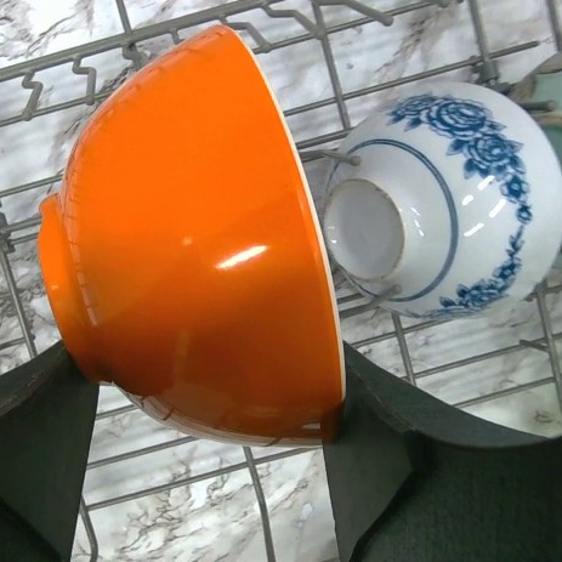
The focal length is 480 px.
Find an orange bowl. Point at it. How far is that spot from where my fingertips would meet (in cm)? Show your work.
Where the fingertips would meet: pixel (208, 337), depth ≈ 14.9 cm
Orange bowl: pixel (186, 273), depth ≈ 9.0 cm
Ahead = object depth - fingertip depth = 9.0 - 14.9 = -5.9 cm
Right of the fingertips ≈ -0.1 cm
Down from the fingertips ≈ -1.9 cm
Distance = √(ahead² + right² + down²) = √((-5.9)² + (-0.1)² + (-1.9)²) = 6.2 cm
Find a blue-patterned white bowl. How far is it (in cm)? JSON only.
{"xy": [448, 216], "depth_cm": 19.0}
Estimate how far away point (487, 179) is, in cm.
18.3
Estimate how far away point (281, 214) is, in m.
0.085
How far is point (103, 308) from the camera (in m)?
0.099
